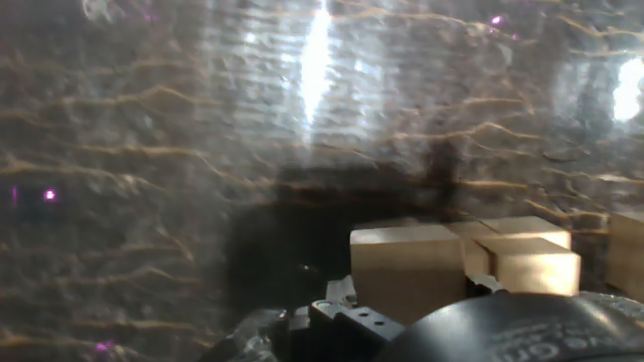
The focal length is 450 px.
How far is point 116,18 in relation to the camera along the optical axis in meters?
0.342

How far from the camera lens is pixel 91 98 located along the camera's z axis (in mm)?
350

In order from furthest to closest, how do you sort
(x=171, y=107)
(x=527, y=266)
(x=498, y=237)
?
(x=171, y=107) → (x=498, y=237) → (x=527, y=266)

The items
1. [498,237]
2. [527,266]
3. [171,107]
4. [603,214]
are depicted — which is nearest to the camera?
[527,266]

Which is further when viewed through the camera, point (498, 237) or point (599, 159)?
point (599, 159)

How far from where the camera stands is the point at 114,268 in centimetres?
37.2

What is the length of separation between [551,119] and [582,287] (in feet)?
0.481

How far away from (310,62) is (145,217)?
0.180 metres

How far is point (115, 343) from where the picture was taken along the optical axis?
1.254ft

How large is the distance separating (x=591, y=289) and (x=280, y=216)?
272mm

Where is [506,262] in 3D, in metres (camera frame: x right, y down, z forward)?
(0.110, 0.049, 0.282)

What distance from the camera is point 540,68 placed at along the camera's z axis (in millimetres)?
360

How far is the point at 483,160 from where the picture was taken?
0.370 metres

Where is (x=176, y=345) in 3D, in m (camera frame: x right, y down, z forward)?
(-0.128, 0.136, 0.385)

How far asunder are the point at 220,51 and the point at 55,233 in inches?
7.73

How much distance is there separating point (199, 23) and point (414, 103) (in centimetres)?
17.5

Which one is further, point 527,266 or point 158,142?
point 158,142

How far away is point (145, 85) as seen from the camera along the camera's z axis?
0.350m

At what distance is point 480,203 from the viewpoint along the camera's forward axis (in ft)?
1.230

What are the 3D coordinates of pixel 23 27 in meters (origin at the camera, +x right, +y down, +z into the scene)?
(-0.228, -0.117, 0.340)

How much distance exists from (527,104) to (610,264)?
0.153 metres

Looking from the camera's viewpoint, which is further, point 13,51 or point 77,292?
point 77,292

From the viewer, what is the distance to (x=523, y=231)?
13.29 inches
